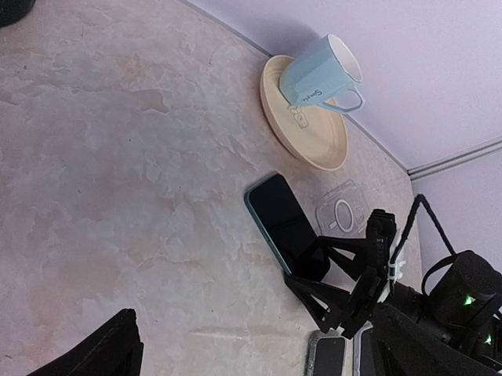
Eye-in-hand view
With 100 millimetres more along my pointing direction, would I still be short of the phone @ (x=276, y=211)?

Yes.

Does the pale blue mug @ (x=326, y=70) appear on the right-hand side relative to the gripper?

Yes.

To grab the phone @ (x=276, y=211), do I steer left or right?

Right.

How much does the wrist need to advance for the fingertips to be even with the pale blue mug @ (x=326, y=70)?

Approximately 31 centimetres.

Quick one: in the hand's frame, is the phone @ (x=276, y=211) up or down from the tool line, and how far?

8 centimetres down.

